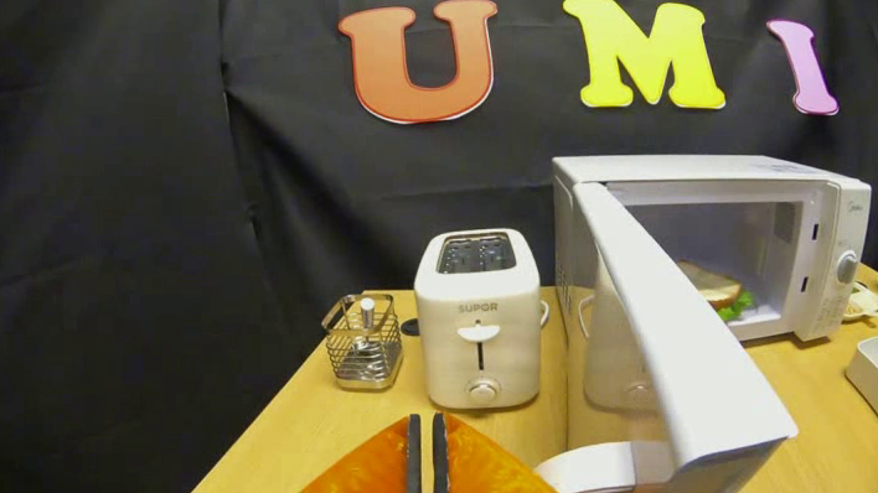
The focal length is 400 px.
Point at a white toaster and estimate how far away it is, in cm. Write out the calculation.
Position in the image: (475, 286)
Endpoints: (419, 325), (545, 312)
Span in the image = sqrt((545 - 419)^2 + (325 - 312)^2) = 127 px
True span: about 11.5 cm
Distance from the camera = focal length * true span / span in the image = 400 * 11.5 / 127 = 36.2 cm
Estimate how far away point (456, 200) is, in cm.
71.8
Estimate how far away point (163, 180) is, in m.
0.541
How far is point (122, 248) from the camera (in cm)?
48.2
